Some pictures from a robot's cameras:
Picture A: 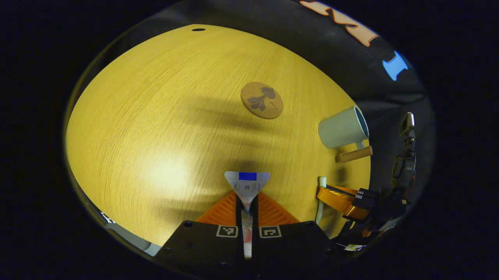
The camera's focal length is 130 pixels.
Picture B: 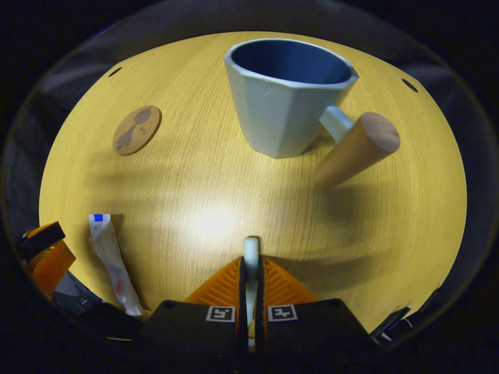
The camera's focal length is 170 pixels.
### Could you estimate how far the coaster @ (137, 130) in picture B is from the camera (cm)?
about 16.1 cm

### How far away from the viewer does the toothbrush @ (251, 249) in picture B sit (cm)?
about 12.5 cm

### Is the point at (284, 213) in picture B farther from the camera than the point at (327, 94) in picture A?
no

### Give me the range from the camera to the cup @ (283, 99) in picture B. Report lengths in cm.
about 6.5 cm

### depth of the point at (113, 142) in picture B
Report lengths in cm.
about 16.2 cm

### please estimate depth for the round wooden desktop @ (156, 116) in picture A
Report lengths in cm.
about 13.2 cm

